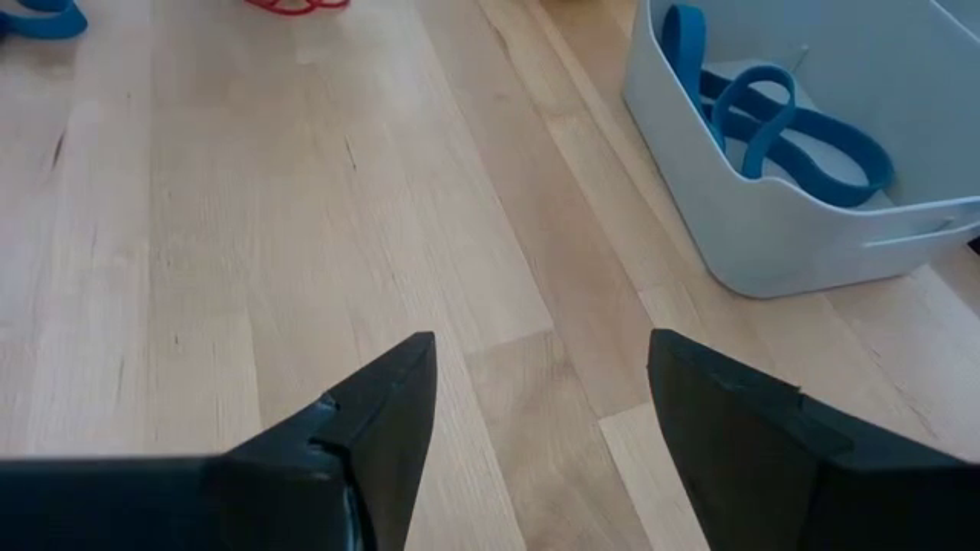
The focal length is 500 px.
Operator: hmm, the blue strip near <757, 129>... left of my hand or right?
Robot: Right
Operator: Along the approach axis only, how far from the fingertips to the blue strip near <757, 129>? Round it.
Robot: 22 centimeters
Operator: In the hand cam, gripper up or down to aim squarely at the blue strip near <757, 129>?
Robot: Up
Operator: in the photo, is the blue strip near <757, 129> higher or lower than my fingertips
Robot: Higher
